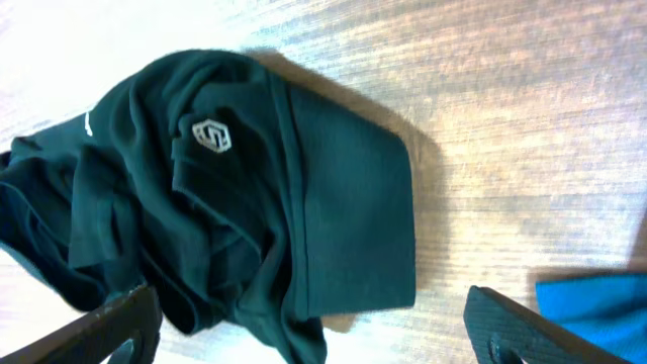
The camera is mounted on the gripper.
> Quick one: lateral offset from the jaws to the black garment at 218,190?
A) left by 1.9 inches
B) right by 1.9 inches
A) left by 1.9 inches
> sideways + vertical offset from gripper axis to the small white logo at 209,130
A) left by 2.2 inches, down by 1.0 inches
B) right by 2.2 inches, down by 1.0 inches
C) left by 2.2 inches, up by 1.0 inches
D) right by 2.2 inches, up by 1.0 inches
C) left by 2.2 inches, up by 1.0 inches
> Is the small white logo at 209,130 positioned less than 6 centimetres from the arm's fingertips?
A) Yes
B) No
B) No
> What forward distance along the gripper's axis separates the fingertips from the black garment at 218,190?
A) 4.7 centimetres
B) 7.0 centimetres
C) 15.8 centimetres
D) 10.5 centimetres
B) 7.0 centimetres
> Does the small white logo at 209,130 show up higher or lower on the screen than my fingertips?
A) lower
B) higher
B) higher
